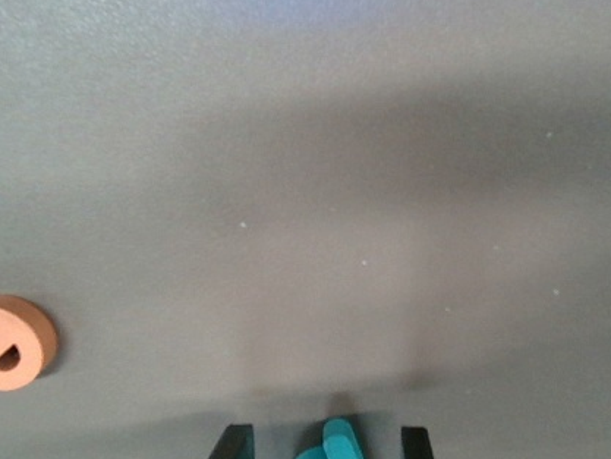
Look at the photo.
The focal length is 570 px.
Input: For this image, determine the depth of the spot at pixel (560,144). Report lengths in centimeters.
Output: About 13.8 centimeters.
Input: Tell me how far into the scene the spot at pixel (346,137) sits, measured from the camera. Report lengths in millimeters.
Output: I'd estimate 142 millimeters.
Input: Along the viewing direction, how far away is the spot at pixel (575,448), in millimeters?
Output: It's about 163 millimeters away.
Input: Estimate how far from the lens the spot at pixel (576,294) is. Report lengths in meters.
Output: Maybe 0.149 meters.
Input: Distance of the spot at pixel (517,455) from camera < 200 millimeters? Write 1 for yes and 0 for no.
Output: 1
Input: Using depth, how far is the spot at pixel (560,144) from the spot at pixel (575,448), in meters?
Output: 0.094 meters
